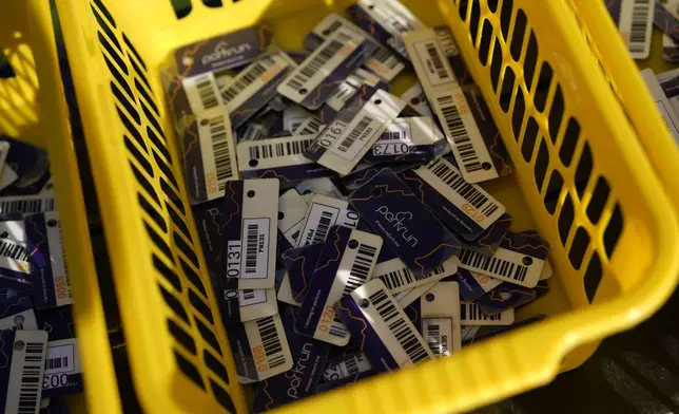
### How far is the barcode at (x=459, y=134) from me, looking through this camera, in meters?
Roughly 0.582 m

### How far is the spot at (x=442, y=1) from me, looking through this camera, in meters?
Roughly 0.629 m

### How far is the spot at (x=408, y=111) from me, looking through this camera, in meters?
Roughly 0.592 m

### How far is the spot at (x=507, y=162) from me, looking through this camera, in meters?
Roughly 0.580 m

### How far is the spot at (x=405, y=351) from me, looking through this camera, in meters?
Roughly 0.530 m

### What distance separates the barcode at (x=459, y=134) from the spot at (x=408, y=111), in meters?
Roughly 0.030 m

